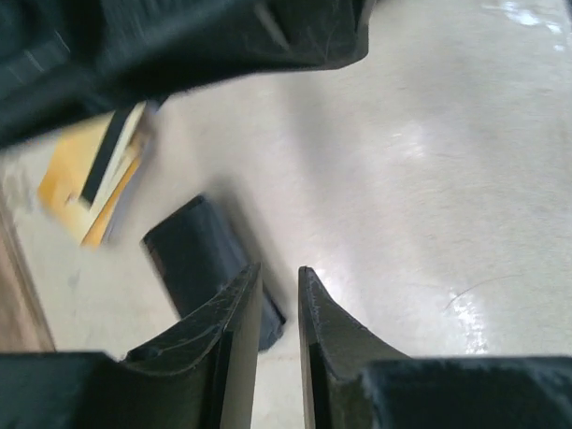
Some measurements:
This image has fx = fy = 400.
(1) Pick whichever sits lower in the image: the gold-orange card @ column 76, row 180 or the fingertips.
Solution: The fingertips.
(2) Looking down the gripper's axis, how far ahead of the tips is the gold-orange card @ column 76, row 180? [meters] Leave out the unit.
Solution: 0.12
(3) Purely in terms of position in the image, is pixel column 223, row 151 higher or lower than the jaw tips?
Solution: Higher.
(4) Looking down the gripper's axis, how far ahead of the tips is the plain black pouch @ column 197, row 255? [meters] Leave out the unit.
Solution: 0.06
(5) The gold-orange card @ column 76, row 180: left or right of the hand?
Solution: left
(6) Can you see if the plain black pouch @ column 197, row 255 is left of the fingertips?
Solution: Yes.
